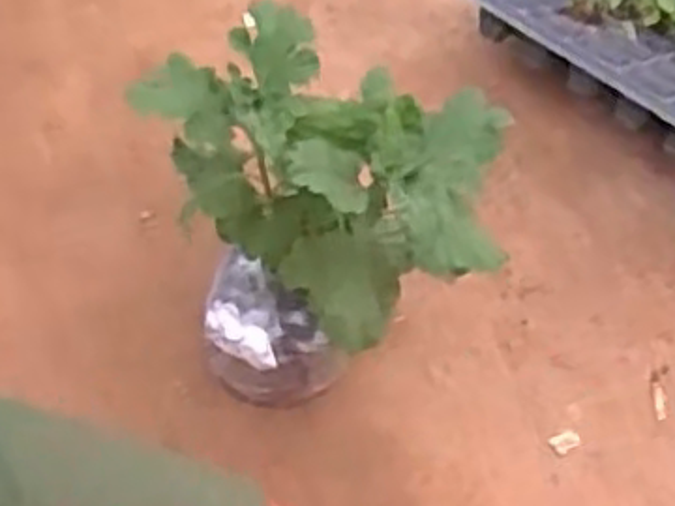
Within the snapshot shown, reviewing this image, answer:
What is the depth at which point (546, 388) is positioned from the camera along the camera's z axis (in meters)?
0.987

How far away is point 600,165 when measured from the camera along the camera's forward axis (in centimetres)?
105.4

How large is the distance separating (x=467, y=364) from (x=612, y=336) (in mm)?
128

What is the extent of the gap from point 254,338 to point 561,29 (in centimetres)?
40.8

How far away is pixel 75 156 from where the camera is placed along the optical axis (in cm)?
113.8

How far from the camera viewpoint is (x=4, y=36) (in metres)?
1.188

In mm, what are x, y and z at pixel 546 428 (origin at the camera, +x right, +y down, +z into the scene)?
(173, 147, 964)

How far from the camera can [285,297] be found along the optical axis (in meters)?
0.882

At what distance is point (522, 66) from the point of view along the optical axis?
1.091m

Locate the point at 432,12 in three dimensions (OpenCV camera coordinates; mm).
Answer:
(92, -233, 1190)

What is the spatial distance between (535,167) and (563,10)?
5.63 inches

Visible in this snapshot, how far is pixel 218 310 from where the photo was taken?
0.895 meters

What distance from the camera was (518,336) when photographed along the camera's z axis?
3.309 feet

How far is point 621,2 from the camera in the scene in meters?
1.111

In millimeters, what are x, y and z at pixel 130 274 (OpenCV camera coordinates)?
(-193, 22, 1081)
